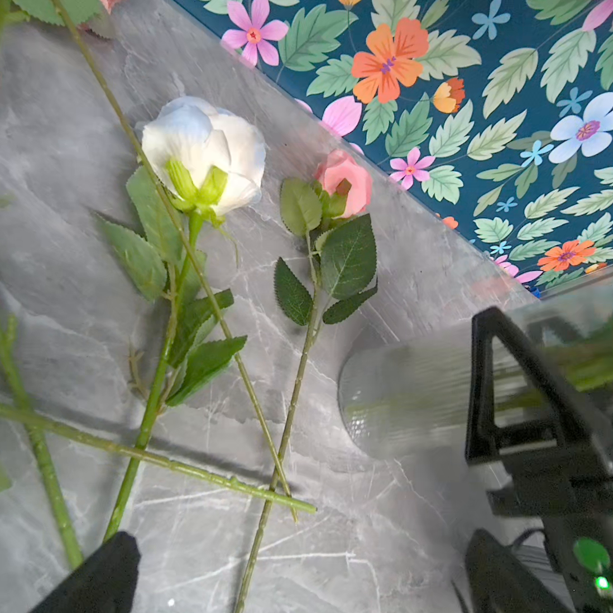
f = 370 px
Prompt: Suppose a light puff of air blows the pink rose seen at column 339, row 168 slightly toward the camera's left. Do the pink rose seen at column 339, row 168 and the blue flower seen at column 491, row 29 end up closer together or further apart?
Response: Further apart

Prompt: In a left-right flipped copy of this picture, which side would the pink rose seen at column 339, row 168 be on relative to the blue flower seen at column 491, row 29, right or left?
Response: Right

